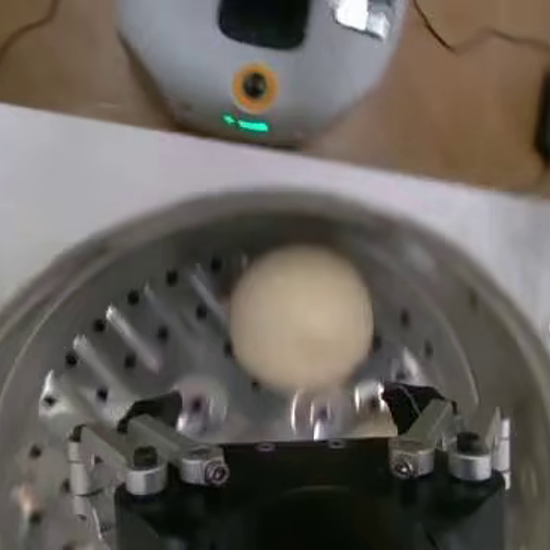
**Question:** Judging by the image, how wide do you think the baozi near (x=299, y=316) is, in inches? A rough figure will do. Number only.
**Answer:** 3

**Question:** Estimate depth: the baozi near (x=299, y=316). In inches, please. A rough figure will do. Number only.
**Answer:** 9

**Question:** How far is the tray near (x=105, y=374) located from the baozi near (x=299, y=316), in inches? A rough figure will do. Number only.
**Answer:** 4

